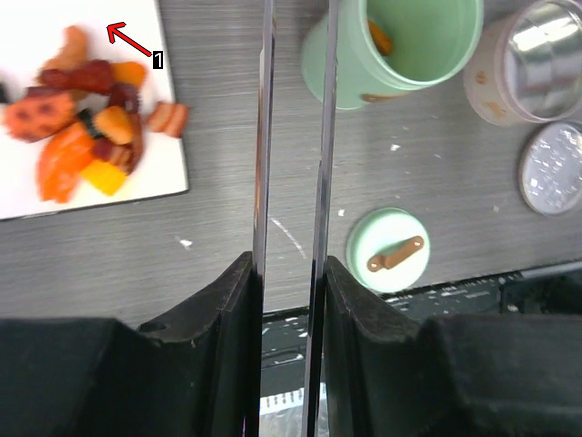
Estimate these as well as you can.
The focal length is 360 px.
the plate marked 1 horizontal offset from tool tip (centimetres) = left: 17.4
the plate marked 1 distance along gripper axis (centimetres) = 27.7
